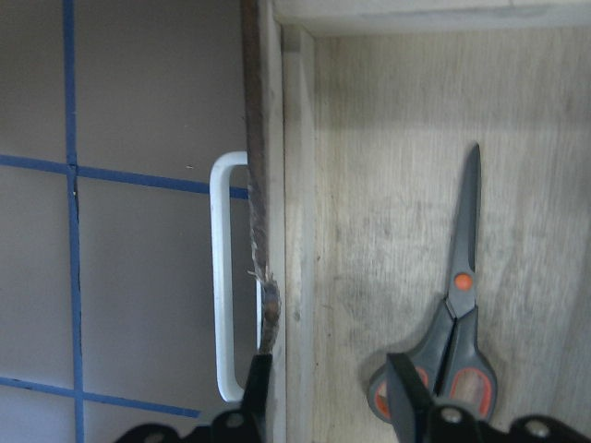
If the gripper moves 20 centimetres in the direction it points, is it still short of the scissors, or not? Answer yes or no.
Answer: no
How much lateral travel brings the tool tip in line with the scissors?
Answer: right by 8.6 centimetres
